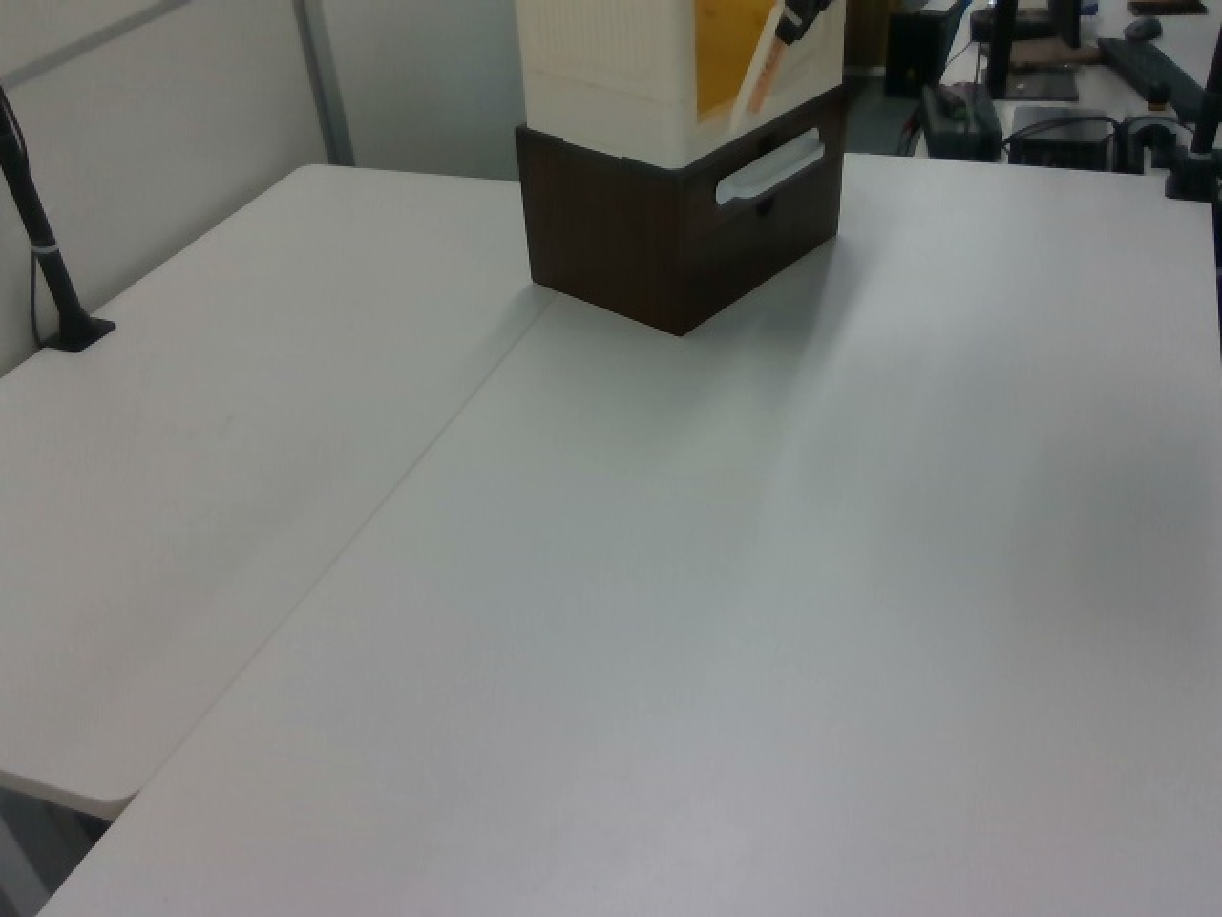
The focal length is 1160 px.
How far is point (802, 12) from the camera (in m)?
1.14
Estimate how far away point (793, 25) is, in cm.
118.1
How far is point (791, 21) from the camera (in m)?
1.18
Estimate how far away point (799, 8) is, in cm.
114.9
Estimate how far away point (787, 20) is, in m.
1.18
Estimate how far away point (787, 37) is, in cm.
119.2
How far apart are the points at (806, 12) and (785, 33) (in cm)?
5.0
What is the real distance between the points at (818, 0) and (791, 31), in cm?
4.4
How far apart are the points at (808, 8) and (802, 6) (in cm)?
0.6
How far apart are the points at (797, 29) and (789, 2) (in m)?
0.04
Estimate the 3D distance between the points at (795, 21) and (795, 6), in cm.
2.8
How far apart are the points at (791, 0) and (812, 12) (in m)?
0.03
